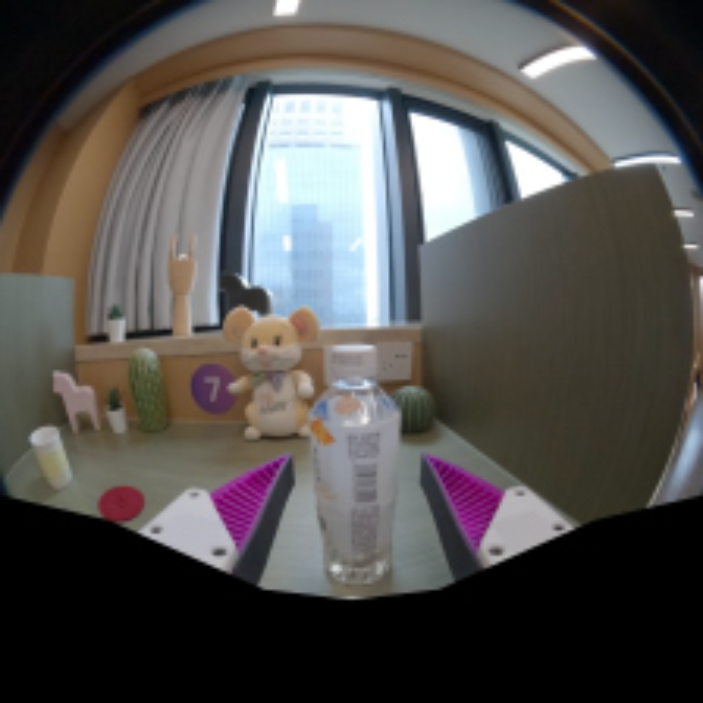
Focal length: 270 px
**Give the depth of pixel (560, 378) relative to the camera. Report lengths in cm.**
25.1

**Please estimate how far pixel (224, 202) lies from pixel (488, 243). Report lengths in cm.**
105.5

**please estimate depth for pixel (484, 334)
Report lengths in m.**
0.405

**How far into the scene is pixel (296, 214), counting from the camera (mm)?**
1143

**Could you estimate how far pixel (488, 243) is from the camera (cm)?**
36.2

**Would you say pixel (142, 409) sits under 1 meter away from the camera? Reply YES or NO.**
YES

